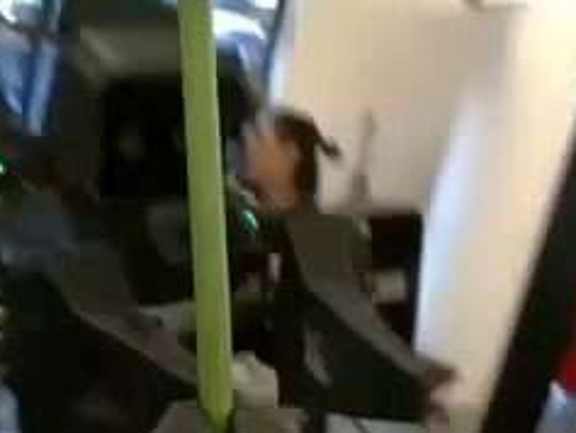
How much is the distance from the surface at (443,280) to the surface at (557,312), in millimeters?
4097 mm
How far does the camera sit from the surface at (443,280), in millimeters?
4666 mm
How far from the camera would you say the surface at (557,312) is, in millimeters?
634 mm
